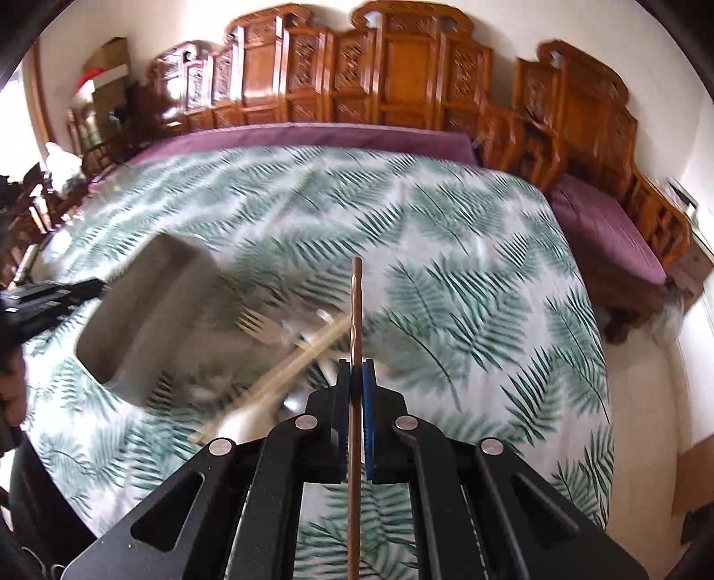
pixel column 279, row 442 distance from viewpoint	6.9 cm
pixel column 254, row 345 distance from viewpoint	25.9 cm
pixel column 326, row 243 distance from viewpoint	35.0 cm
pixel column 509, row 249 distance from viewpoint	34.9 cm
